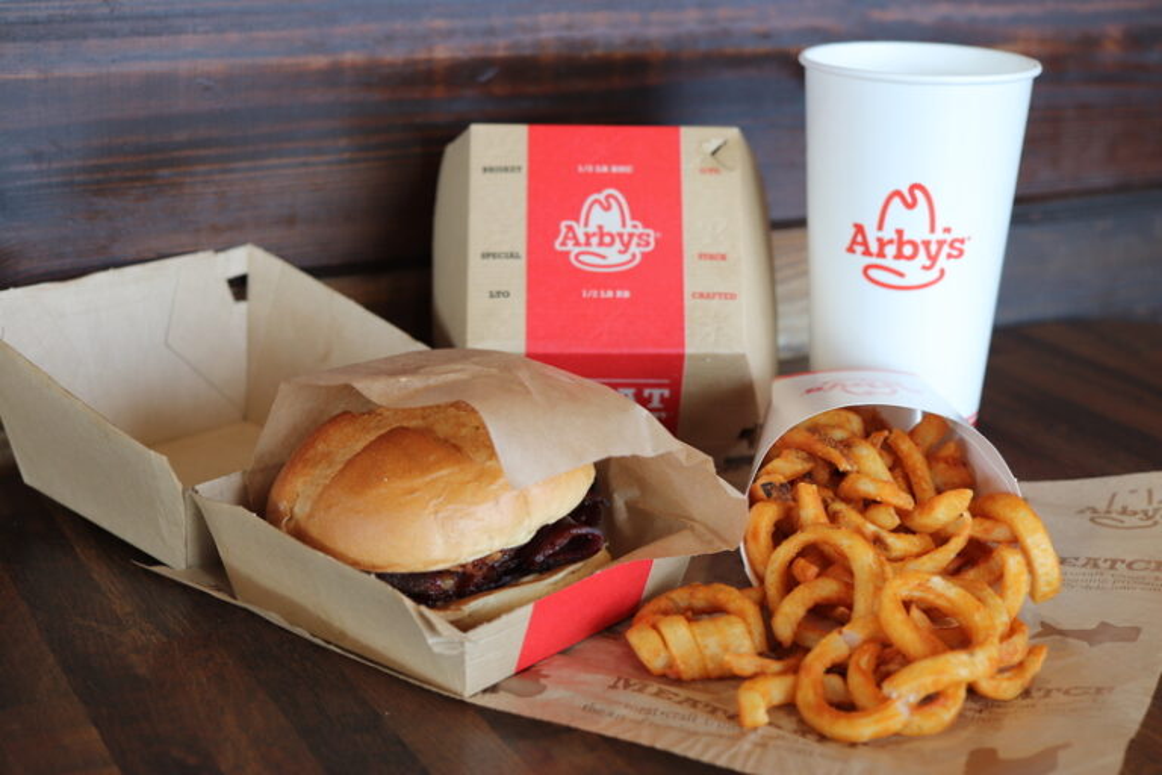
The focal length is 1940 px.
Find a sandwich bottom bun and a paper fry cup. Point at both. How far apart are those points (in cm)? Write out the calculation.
Sandwich bottom bun: at (519, 592), depth ~ 61.5 cm
Paper fry cup: at (890, 404), depth ~ 69.4 cm
Gap in the image plane ~ 14.3 cm
Depth gap = 69.4 - 61.5 = 7.9 cm
Distance = sqrt(gap in the image plane**2 + depth gap**2) = sqrt(14.3**2 + 7.9**2) = 16.3 cm
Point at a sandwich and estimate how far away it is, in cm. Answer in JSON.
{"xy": [436, 510], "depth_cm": 60.8}
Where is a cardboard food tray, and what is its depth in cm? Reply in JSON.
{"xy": [530, 454], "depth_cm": 59.0}
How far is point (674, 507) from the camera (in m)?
0.659
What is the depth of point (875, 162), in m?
0.711
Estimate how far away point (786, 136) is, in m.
0.900
